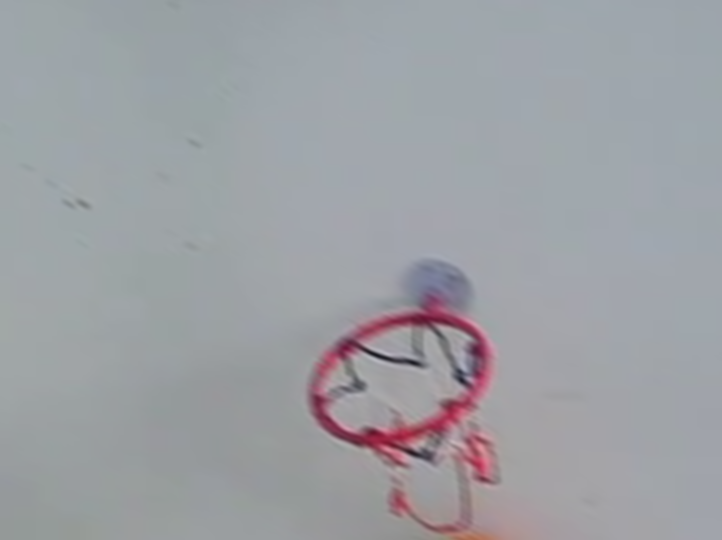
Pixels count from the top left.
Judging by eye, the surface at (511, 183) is 74 cm from the camera.
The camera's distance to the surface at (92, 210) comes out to 83 cm.
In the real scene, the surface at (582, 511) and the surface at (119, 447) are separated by 32 cm, point to point.
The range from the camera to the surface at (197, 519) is 96 cm.
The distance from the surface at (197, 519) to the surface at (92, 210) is 25 cm.
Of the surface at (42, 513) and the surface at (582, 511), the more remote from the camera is the surface at (42, 513).
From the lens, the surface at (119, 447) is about 95 cm away.
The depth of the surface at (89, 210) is 84 cm.
